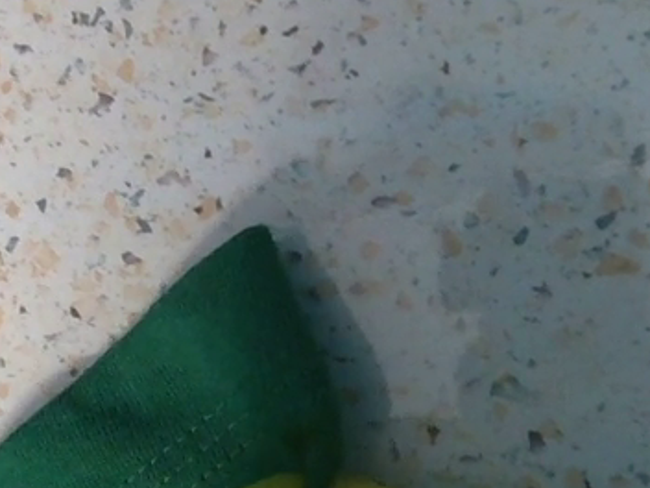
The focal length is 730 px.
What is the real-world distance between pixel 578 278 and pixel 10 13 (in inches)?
3.60

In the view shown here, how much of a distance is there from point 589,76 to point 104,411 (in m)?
0.079

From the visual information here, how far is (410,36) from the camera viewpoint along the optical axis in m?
0.093

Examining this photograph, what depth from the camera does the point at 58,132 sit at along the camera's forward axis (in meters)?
0.107

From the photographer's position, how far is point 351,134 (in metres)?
0.095

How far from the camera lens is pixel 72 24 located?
0.107m

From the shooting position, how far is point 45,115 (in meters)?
0.108

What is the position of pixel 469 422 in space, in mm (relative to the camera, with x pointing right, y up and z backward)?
(18, -22, -90)

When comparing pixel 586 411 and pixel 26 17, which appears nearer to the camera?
pixel 586 411

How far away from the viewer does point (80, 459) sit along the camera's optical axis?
10.5 cm

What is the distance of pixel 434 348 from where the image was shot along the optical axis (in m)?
0.091

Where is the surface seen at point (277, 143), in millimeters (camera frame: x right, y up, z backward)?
(-6, 14, -98)

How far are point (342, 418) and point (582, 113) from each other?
0.048 metres

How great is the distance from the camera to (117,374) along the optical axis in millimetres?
103

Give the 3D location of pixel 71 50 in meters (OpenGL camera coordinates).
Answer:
(-0.038, 0.029, -0.107)

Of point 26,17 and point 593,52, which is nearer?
point 593,52

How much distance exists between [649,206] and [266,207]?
0.156 ft

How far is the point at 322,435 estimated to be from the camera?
9.3 centimetres

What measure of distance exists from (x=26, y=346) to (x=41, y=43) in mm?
46
